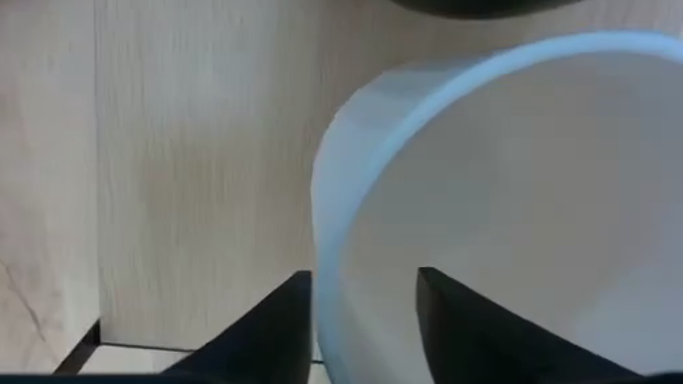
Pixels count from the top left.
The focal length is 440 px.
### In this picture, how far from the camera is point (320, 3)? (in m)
Roughly 0.155 m.

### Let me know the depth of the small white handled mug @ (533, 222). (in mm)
Roughly 161 mm.

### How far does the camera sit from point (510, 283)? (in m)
Roughly 0.161 m.

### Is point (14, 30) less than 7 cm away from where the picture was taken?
No.

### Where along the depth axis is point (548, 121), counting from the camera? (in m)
Roughly 0.148 m.

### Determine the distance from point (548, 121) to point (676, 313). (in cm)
Roughly 7.0 cm.

